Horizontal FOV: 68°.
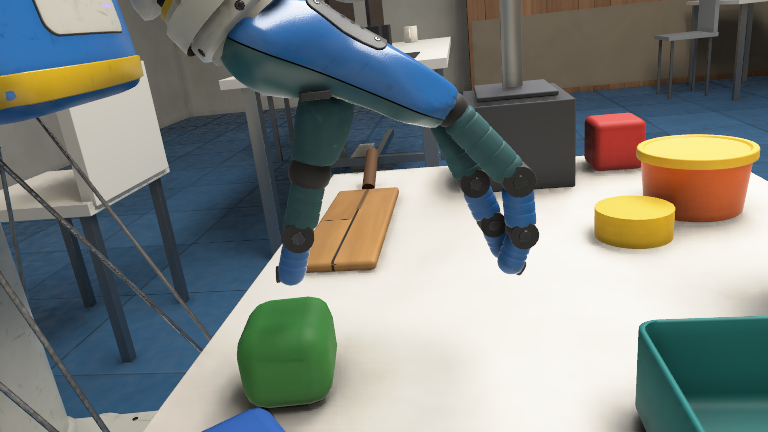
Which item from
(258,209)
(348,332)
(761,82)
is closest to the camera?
(348,332)

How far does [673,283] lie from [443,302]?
166 mm

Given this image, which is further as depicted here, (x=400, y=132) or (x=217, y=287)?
(x=400, y=132)

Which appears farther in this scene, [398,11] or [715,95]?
[398,11]

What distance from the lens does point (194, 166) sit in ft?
13.629

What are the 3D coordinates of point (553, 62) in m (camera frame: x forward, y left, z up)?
(5.418, -1.607, 1.455)

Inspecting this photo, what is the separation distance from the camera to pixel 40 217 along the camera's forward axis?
1.505 meters

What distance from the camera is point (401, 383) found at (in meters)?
0.335

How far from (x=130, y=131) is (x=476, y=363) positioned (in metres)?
1.579

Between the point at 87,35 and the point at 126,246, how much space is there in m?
2.296

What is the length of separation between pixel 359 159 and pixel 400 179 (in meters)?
2.124

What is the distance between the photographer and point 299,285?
0.478 m

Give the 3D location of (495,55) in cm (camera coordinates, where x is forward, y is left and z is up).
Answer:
(545.8, -106.5, 153.3)

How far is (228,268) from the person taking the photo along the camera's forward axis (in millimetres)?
2259

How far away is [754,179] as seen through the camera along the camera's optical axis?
0.606 metres

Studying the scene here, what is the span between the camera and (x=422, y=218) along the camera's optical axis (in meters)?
0.602

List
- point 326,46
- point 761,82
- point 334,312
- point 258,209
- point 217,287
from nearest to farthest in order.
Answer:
1. point 326,46
2. point 334,312
3. point 217,287
4. point 258,209
5. point 761,82

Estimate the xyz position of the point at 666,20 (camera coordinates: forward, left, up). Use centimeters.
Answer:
(518.4, -256.2, 177.3)

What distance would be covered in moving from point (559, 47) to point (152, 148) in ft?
14.804

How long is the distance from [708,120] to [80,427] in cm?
403.1

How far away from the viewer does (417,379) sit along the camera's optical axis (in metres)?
0.337

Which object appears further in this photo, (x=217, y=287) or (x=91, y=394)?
(x=217, y=287)

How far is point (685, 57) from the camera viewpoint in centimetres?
526.9
